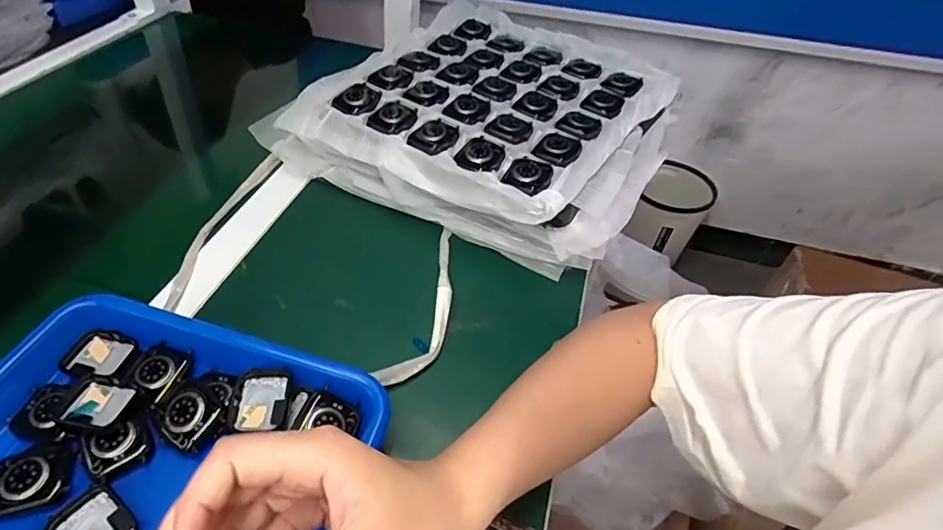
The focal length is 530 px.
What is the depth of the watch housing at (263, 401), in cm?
33.6
